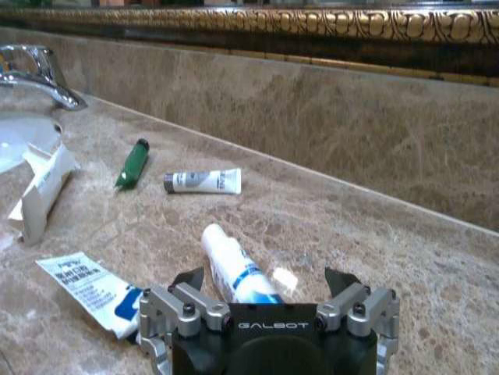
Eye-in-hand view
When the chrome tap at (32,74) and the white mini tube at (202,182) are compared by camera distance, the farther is the chrome tap.
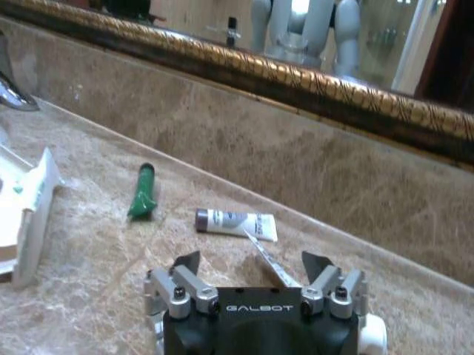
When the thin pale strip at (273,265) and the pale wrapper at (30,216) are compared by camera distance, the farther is the thin pale strip.
